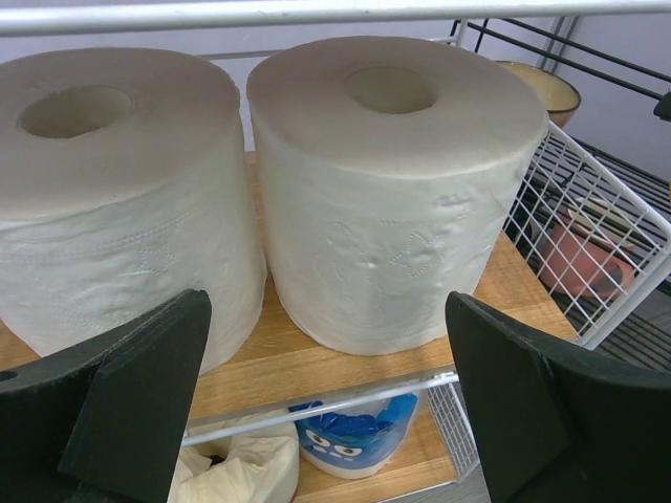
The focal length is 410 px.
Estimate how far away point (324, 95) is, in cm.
14.5
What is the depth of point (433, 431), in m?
0.406
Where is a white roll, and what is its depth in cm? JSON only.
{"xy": [396, 144], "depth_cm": 12.3}
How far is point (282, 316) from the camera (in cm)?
20.1
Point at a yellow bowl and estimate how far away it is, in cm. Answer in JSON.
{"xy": [560, 96], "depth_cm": 49.7}
